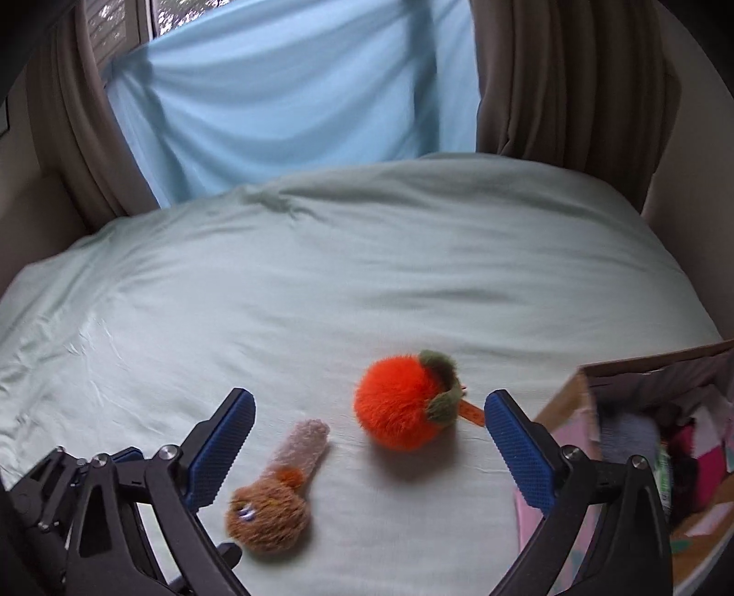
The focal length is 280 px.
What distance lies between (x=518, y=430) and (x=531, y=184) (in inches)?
19.47

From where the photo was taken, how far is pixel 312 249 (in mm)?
397

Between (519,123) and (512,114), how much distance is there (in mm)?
27

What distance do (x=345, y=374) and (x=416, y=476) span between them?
11.5cm

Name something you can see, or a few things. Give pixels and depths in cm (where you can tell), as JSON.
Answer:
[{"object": "cardboard box", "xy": [642, 372]}, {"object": "light blue sheet", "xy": [285, 101], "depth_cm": 62.7}]

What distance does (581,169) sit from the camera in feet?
1.69

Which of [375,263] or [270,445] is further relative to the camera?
[375,263]

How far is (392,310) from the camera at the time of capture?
30.5cm

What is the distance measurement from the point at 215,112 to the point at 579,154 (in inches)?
42.46

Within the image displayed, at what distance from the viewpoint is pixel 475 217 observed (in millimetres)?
397

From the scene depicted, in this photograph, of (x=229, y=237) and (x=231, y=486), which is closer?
(x=231, y=486)

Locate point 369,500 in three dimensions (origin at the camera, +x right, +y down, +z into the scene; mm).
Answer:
(2, 144, 184)

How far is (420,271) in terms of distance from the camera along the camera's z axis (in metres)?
0.34

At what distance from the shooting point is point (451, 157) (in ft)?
1.67

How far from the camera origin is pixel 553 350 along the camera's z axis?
240 millimetres

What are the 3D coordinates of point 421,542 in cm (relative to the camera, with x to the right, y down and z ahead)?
(4.0, 17.0, 15.6)

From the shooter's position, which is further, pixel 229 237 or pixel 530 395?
pixel 229 237

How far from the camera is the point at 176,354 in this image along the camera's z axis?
0.975ft
